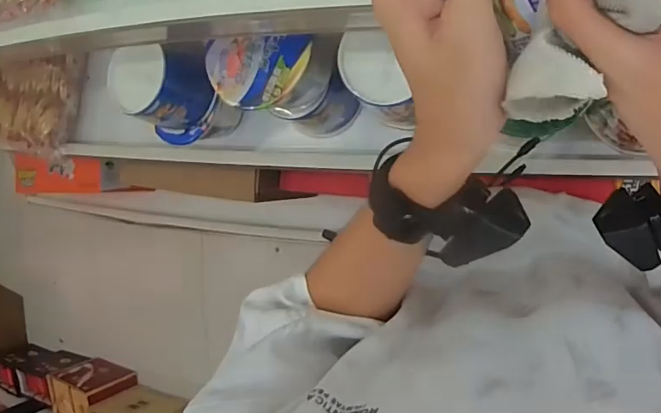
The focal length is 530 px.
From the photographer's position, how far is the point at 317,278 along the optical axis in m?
0.39

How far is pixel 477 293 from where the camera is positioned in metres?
0.39

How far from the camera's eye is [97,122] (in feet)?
3.07

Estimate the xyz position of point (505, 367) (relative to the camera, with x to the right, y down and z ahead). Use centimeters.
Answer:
(9.6, 9.6, 28.5)

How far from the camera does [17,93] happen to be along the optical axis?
3.034ft

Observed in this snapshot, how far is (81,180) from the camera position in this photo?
1187 mm

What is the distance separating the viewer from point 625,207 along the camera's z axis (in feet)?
0.93

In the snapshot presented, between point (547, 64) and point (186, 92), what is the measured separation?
1.811ft

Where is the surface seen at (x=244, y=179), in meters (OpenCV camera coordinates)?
(-0.155, -0.045, 0.932)

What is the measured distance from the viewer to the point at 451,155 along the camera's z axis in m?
0.26

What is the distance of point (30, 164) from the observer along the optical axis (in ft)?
4.13

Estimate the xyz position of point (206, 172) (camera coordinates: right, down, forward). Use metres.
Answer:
(-0.237, -0.057, 0.976)

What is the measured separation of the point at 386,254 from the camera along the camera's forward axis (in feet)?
1.19
